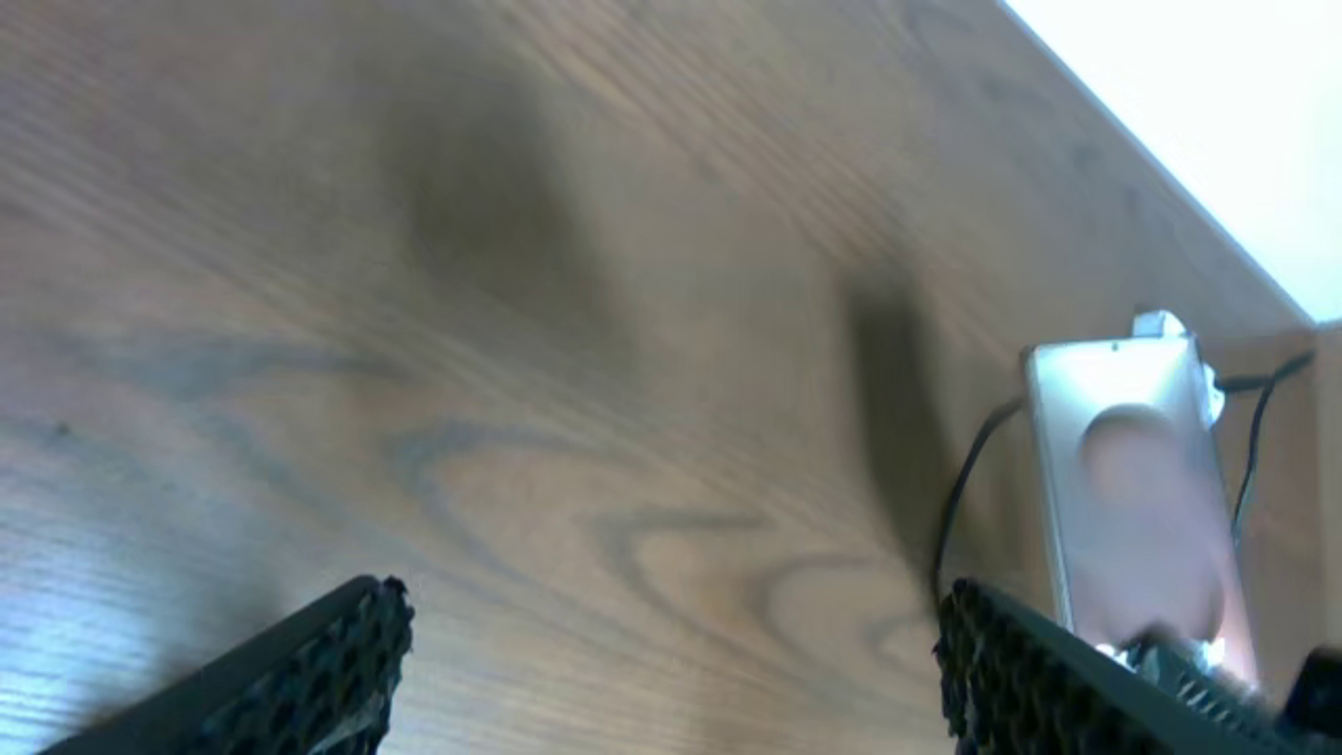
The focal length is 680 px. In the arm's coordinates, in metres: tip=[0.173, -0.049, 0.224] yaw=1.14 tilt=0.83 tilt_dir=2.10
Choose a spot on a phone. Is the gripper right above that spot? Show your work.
Phone: pixel (1143, 569)
Spot straight below the gripper: (379, 545)
Offset right in the image ≈ 0.251 m
Offset up in the image ≈ -0.006 m
Image right, in the arm's axes = (cos(yaw), sin(yaw)) = (cos(1.14), sin(1.14)) = (0.418, 0.909)
Image up, in the arm's axes = (-sin(yaw), cos(yaw)) = (-0.909, 0.418)
Move = offset right × image right + offset up × image up = 0.251 × (0.418, 0.909) + (-0.006) × (-0.909, 0.418) = (0.110, 0.226) m
Target = tip + move = (0.173, -0.049) + (0.110, 0.226) = (0.283, 0.177) m
Distance to move = √(0.110² + 0.226²) = 0.251 m
Lined up (within 0.02 m)? 0.251 ≥ 0.02, so no
